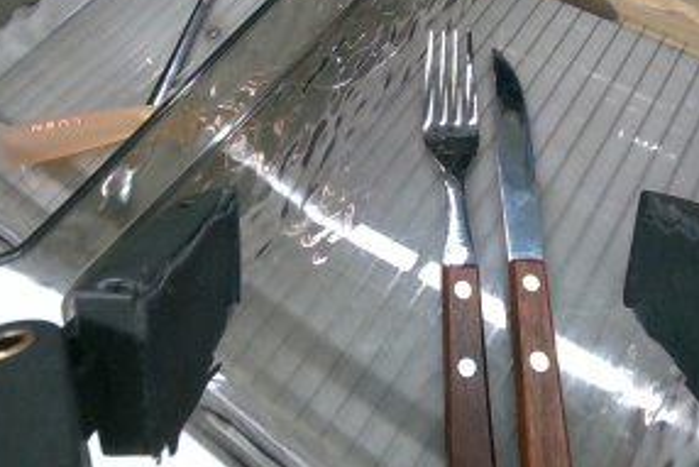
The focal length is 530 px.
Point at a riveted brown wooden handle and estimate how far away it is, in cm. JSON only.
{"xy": [470, 431], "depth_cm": 16.9}
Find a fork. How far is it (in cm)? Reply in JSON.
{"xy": [450, 94], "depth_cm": 24.3}
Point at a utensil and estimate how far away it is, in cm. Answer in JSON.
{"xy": [538, 372], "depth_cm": 17.6}
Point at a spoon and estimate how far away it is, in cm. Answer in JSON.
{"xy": [40, 140], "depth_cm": 22.2}
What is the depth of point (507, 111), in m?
0.234
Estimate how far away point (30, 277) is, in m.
0.143
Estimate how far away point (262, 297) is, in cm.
20.3
